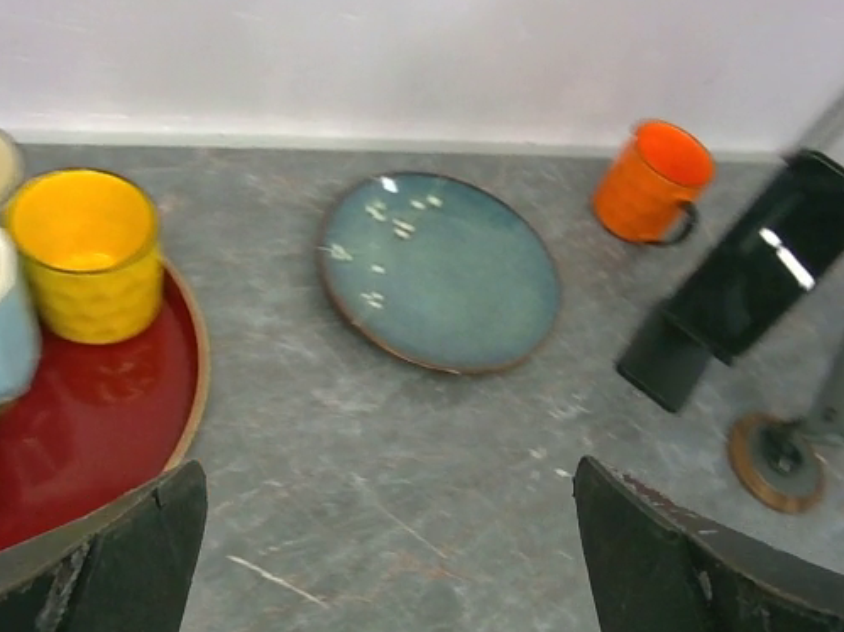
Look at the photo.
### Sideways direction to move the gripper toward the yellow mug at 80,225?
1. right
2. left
2. left

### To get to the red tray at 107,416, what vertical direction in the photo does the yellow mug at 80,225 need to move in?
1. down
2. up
1. down

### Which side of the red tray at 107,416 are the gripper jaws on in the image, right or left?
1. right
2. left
1. right

